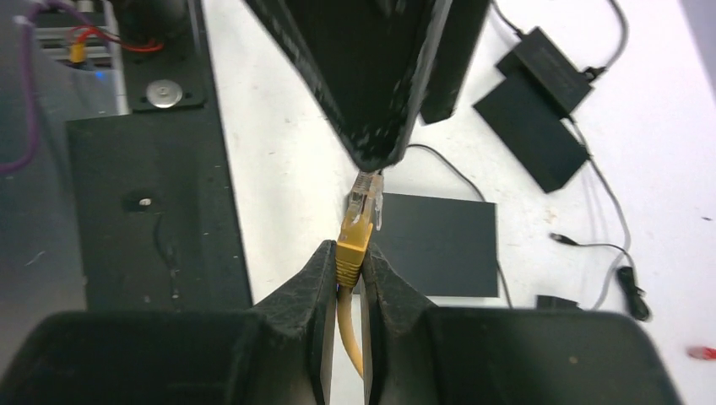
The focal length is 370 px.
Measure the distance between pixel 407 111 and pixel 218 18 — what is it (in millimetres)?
387

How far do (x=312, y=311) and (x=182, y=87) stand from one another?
1.159 ft

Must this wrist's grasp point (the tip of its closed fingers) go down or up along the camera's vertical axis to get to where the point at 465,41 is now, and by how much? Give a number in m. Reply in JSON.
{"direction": "up", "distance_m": 0.074}

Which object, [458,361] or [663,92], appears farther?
[663,92]

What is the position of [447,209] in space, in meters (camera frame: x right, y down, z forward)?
(0.095, 0.008, 0.379)

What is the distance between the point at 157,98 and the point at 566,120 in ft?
1.546

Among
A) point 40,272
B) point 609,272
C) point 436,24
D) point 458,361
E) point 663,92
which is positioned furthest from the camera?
point 663,92

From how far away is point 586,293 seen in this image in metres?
0.427

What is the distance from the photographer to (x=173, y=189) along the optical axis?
0.343m

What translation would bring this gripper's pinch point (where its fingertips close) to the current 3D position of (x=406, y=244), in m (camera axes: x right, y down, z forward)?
(0.053, 0.024, 0.213)

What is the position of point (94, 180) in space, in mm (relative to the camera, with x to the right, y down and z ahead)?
(-236, -20, 327)

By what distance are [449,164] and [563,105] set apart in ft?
0.512

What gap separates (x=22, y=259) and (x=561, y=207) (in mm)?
550

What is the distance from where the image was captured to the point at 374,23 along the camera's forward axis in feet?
0.244

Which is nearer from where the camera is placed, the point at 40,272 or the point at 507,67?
the point at 40,272

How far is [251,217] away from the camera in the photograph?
35.6 cm

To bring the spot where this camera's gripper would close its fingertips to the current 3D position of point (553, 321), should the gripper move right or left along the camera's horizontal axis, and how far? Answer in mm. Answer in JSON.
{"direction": "right", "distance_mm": 21}

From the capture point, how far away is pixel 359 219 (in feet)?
0.389

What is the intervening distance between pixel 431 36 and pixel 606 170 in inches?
19.79

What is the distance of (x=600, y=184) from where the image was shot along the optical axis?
46.2 cm

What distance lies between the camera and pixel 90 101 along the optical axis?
0.341 metres

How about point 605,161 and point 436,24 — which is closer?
point 436,24

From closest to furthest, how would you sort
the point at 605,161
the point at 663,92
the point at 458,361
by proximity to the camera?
the point at 458,361
the point at 605,161
the point at 663,92

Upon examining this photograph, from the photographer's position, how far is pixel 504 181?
0.430m

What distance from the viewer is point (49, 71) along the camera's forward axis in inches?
13.31

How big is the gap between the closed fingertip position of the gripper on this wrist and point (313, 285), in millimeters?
57

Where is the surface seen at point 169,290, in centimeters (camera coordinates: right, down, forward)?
(-16.6, 7.9, 32.6)
